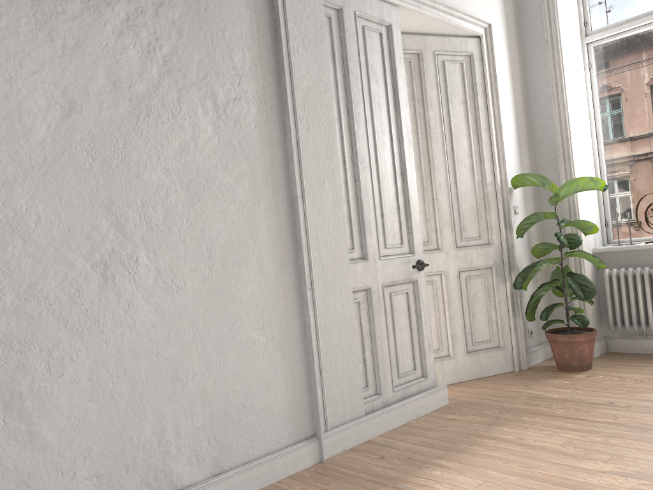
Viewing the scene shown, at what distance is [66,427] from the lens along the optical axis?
2226 millimetres

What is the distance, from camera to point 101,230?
2.39m

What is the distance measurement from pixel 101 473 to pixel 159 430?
28 cm

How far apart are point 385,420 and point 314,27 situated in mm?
2414

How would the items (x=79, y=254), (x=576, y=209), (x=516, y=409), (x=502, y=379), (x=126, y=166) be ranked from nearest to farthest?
(x=79, y=254) < (x=126, y=166) < (x=516, y=409) < (x=502, y=379) < (x=576, y=209)

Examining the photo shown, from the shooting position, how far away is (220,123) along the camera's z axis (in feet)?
9.33

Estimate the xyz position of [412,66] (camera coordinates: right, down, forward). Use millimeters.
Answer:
(683, -1459, 4506)

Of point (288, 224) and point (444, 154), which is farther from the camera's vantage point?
point (444, 154)

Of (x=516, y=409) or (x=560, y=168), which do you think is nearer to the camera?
(x=516, y=409)

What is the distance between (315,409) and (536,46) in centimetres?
392

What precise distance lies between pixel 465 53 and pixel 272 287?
113 inches

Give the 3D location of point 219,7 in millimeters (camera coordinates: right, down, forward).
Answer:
(-550, -1240, 2893)

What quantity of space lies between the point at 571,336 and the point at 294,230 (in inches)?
102

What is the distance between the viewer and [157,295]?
2.54m

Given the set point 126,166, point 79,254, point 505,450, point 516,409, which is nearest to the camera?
point 79,254

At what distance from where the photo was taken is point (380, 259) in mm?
3643

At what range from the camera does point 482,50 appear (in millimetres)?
4725

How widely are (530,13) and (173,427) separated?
15.4 feet

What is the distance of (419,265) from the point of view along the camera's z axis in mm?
3802

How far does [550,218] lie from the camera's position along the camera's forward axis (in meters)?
4.64

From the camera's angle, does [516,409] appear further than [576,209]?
No

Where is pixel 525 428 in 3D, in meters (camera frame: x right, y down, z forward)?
(1.16, 1.04, 3.30)

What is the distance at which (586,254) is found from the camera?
453 centimetres
